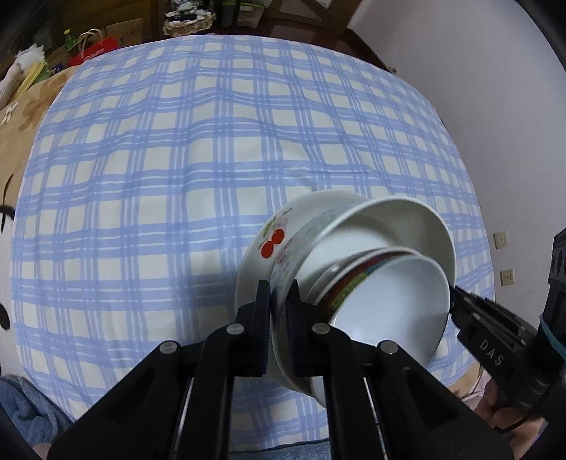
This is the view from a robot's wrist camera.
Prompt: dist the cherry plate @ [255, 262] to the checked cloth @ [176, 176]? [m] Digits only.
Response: 0.117

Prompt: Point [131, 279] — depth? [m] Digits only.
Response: 0.160

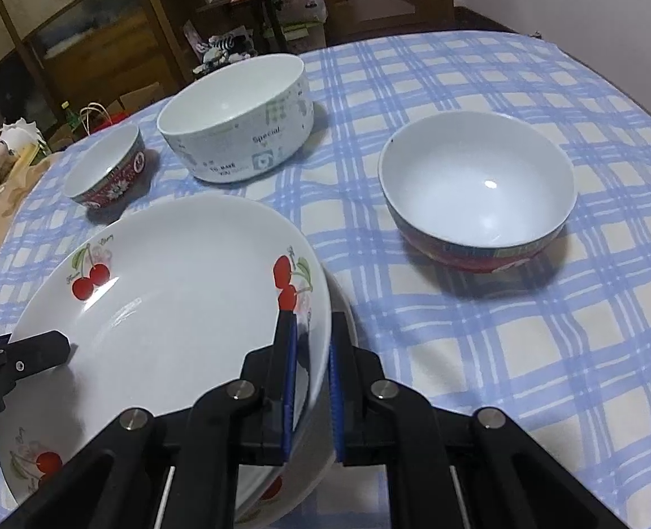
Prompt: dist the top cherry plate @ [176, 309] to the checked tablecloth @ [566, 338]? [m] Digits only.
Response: 0.205

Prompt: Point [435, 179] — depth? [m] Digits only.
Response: 0.212

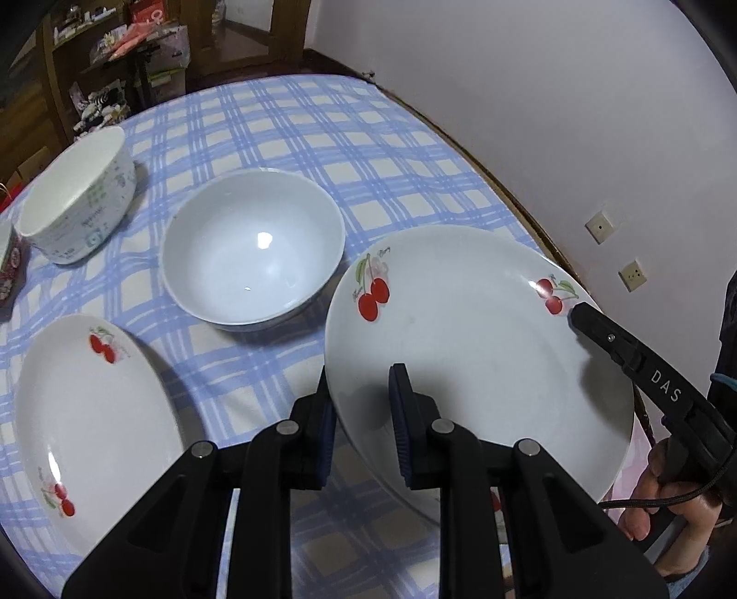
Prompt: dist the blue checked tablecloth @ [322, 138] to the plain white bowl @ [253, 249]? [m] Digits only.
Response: 0.162

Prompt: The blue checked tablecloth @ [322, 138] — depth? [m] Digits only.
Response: 0.271

